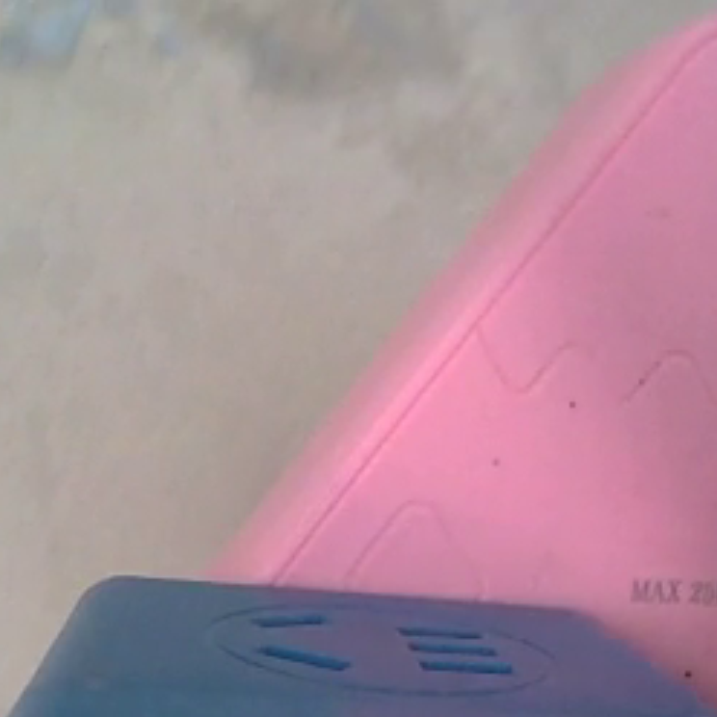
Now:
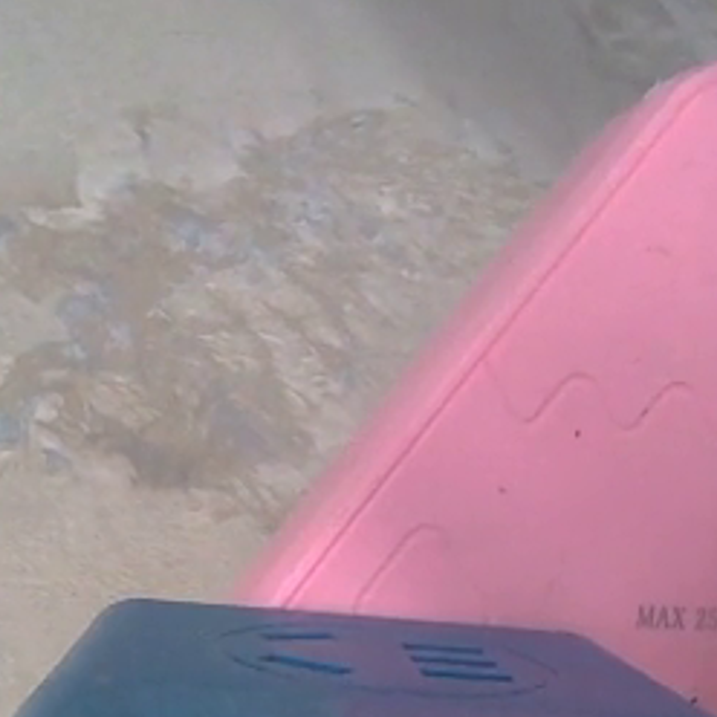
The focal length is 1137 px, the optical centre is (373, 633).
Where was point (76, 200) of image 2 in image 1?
out of view
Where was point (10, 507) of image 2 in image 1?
[110, 96]
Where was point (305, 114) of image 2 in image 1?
out of view
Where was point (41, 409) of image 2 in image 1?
out of view
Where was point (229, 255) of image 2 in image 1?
out of view
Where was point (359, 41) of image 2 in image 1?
out of view
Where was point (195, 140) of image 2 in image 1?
out of view
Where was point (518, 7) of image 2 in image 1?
out of view
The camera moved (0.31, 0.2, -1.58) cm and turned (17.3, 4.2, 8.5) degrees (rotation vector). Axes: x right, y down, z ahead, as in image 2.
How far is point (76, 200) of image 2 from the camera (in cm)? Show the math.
Same point in image 1: out of view, so can't triangulate
Depth by eye ~ 23.9 cm
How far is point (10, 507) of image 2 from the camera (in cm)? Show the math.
Same point in image 1: (110, 96)
Lens distortion: small
Corrected for the turn = (110, 96) rotated by (-17.3, -4.2, -8.5) degrees = (-2, 512)
Parallax in x = -2 - 10 = -12 px
Pixels from centre = -2 - 373 = -375 px
Depth = (focal length * move right - pixels from centre * move ahead) / parallax = (1137 * 0.31 - (-375) * (-1.58)) / (-12) = (352.47 - 592.5) / (-12) = -240.03 / (-12) = 20.0 cm
